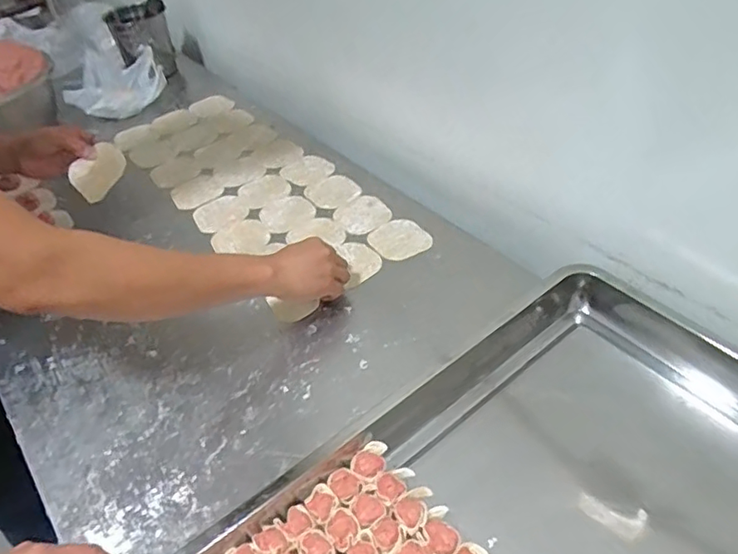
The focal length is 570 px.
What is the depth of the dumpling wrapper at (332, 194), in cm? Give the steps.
Endpoints: (311, 202), (354, 182)
Real size ≈ 7.6 cm
Size in the image = √((354 - 311)² + (202 - 182)²) = 47 px
Distance from the camera = focal length × real size / size in the image = 570 × 7.6 / 47 = 92.2 cm
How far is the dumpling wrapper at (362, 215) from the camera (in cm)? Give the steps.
Endpoints: (342, 227), (384, 203)
Real size ≈ 7.4 cm
Size in the image = √((384 - 342)² + (227 - 203)²) = 48 px
Distance from the camera = focal length × real size / size in the image = 570 × 7.4 / 48 = 87.9 cm
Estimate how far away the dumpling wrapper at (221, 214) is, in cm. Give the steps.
Endpoints: (196, 225), (243, 202)
Real size ≈ 8.3 cm
Size in the image = √((243 - 196)² + (225 - 202)²) = 52 px
Distance from the camera = focal length × real size / size in the image = 570 × 8.3 / 52 = 91.0 cm
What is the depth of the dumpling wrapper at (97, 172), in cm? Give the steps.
Endpoints: (77, 191), (121, 150)
Real size ≈ 8.9 cm
Size in the image = √((121 - 77)² + (191 - 150)²) = 60 px
Distance from the camera = focal length × real size / size in the image = 570 × 8.9 / 60 = 84.5 cm
